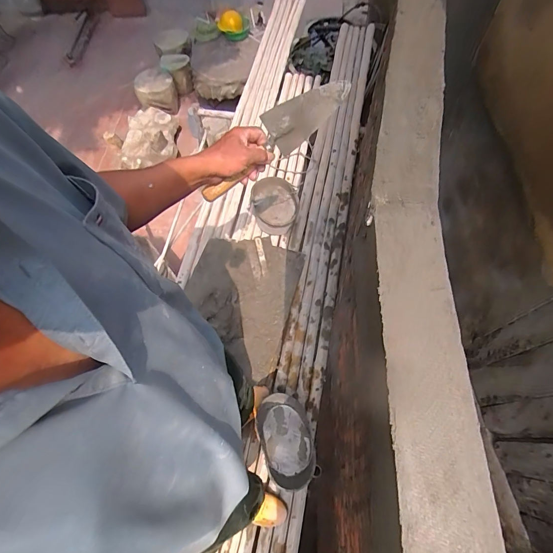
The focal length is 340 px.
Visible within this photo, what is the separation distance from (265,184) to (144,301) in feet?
4.82

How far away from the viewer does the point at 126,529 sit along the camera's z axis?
0.727 ft

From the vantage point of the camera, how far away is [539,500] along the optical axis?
1255 mm

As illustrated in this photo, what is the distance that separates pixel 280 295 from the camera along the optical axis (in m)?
1.56

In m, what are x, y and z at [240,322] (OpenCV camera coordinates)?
(-0.164, 0.207, 1.508)

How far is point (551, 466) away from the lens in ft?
3.79

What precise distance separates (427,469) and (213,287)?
4.184ft

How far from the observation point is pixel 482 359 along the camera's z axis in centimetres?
152.2

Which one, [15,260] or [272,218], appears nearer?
[15,260]

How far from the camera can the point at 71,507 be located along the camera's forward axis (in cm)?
18.3

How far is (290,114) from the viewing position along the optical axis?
2.057 ft

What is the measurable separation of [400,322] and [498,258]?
1139 mm

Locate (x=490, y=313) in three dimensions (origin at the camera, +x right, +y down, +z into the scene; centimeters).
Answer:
(91.5, 15.9, 143.8)

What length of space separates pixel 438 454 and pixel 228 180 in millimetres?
517

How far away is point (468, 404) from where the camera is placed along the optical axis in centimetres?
44.4

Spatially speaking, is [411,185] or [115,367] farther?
[411,185]

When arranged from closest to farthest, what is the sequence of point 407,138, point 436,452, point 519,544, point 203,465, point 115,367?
1. point 115,367
2. point 203,465
3. point 436,452
4. point 407,138
5. point 519,544

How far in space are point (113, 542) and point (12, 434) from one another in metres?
0.11

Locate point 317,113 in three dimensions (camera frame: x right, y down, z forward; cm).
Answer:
(7.4, -29.3, 60.5)

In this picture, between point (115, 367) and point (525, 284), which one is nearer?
point (115, 367)

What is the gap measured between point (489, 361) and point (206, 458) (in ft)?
5.01

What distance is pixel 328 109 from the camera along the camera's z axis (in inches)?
23.58

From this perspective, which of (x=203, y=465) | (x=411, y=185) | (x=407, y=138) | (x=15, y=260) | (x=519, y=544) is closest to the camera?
(x=15, y=260)
